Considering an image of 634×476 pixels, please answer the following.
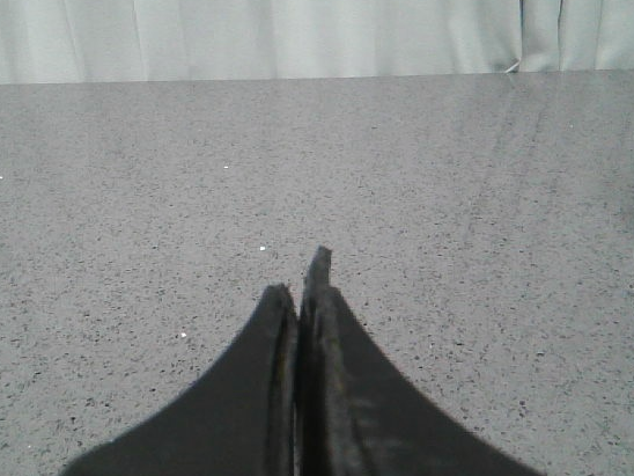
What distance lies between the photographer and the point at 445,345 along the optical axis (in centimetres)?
35.5

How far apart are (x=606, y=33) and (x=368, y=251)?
57.5cm

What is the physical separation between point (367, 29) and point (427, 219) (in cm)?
39.6

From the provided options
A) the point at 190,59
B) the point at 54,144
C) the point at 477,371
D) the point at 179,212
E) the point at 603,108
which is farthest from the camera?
the point at 190,59

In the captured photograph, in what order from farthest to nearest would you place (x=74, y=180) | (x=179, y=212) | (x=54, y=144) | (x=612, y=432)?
(x=54, y=144) → (x=74, y=180) → (x=179, y=212) → (x=612, y=432)

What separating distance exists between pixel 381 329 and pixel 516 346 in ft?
0.268

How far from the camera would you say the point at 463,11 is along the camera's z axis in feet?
2.500

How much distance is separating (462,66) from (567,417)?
23.65 inches

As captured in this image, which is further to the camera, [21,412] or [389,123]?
[389,123]

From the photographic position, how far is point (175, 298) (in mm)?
396

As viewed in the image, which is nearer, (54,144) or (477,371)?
(477,371)

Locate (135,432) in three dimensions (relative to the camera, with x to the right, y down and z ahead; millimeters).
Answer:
(-21, 22, 67)

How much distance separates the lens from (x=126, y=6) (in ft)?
2.405

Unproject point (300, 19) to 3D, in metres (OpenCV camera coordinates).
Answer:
(-0.023, -0.299, 0.759)

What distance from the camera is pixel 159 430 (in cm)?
6.7

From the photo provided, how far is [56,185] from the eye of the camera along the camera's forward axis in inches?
21.04

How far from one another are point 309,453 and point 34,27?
827 millimetres

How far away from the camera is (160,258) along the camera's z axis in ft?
1.426

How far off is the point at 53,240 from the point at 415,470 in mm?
455

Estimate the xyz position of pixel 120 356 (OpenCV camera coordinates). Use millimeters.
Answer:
(-120, 72, 352)

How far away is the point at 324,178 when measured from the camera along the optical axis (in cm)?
54.0

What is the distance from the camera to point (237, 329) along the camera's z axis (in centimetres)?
38.0
